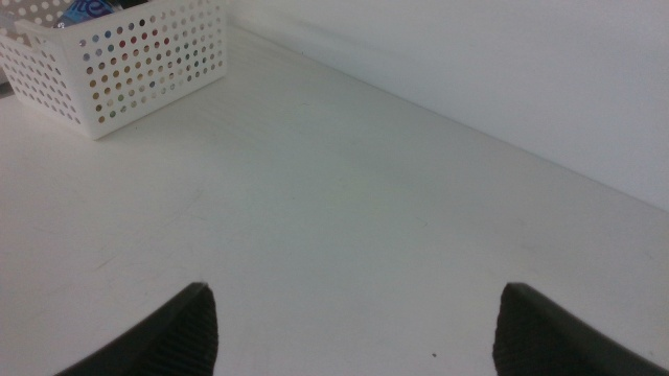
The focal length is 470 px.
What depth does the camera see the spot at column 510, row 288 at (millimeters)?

110 mm, roughly.

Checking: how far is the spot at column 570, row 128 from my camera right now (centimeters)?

I'd say 56.5 cm.

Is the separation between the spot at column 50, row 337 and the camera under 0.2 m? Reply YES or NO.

NO

